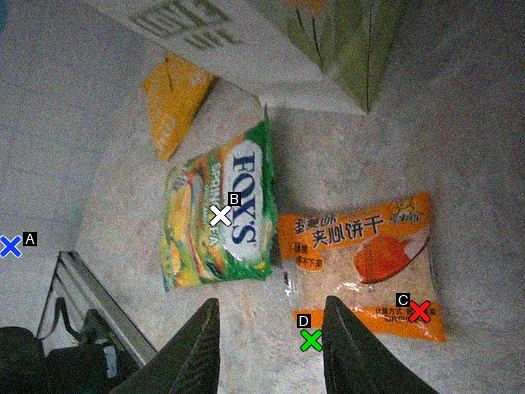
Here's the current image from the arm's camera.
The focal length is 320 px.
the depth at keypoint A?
0.557 m
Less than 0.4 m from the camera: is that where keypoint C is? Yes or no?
yes
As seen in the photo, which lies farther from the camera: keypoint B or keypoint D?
keypoint B
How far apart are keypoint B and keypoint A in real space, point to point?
0.514 m
